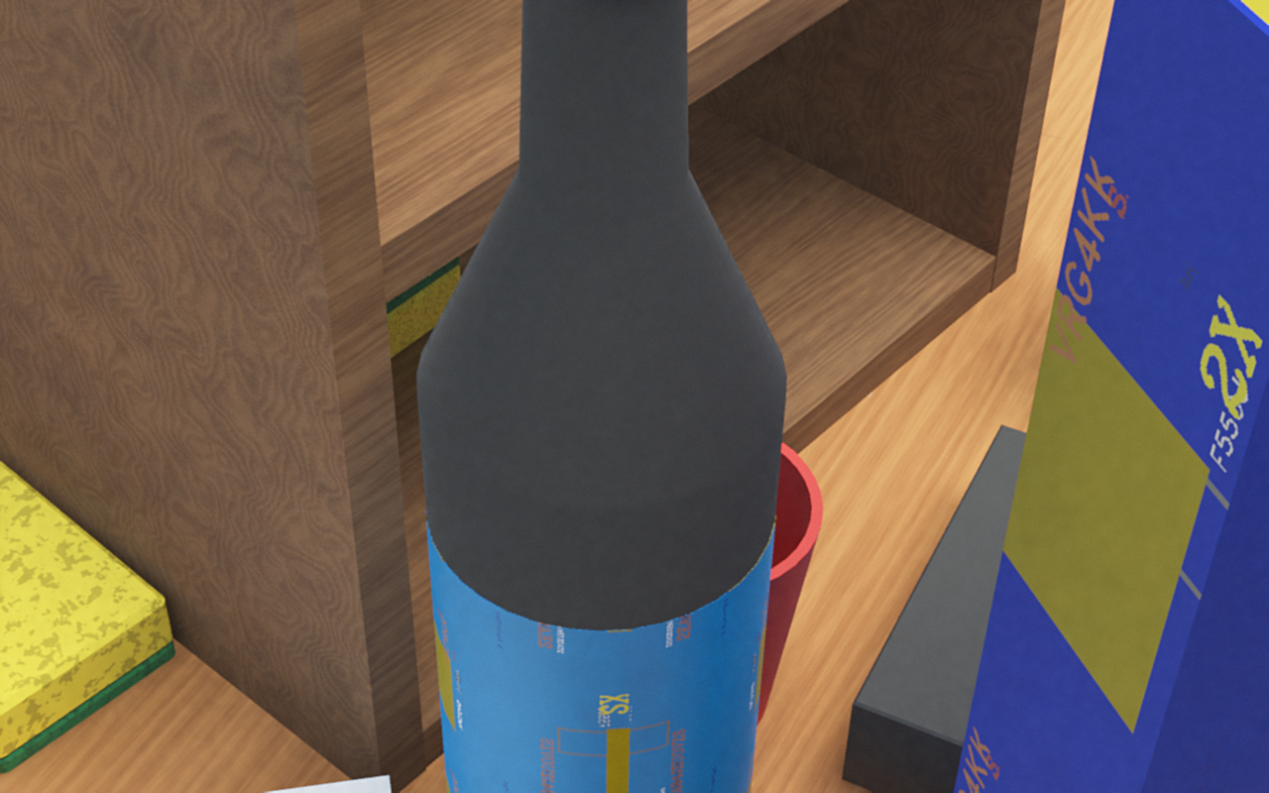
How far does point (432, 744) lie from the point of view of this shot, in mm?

570

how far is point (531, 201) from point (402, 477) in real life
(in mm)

271

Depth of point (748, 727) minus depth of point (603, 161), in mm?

108

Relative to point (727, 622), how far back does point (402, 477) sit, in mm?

205

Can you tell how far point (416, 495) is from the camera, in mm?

629

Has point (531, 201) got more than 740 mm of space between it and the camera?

No.

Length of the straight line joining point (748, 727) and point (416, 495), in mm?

190

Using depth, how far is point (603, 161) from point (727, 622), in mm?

115

